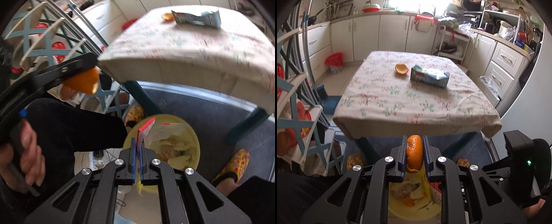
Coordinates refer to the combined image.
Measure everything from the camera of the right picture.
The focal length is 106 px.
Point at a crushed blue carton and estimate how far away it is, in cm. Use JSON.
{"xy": [429, 77], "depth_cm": 31.4}
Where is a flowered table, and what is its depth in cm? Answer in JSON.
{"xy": [396, 103], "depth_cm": 25.2}
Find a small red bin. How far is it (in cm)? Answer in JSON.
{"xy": [334, 61], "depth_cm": 94.9}
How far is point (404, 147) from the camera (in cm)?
9.5
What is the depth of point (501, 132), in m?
0.545
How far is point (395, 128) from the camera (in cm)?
23.1
